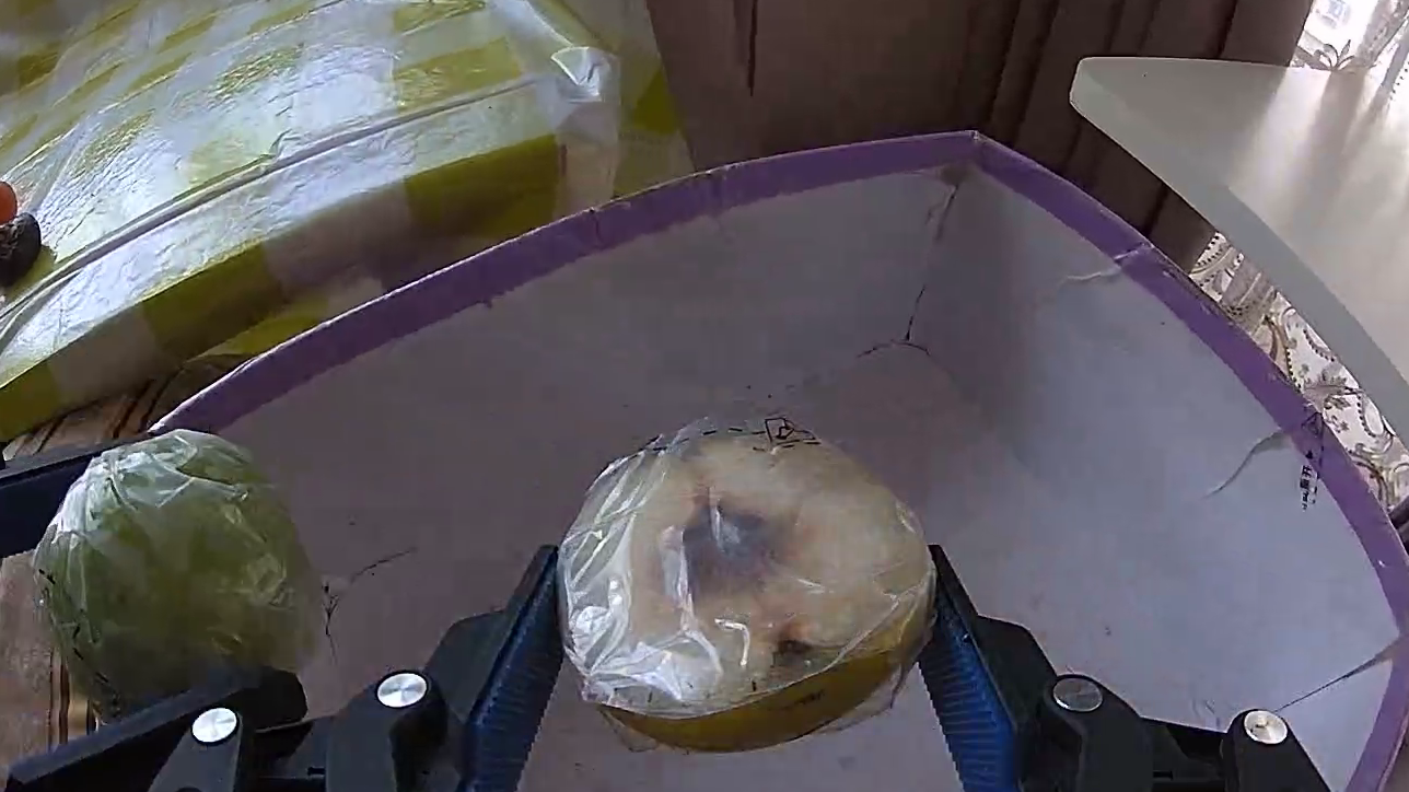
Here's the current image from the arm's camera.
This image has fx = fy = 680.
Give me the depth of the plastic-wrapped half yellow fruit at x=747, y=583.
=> about 95 mm
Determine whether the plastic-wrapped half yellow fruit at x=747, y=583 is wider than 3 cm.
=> yes
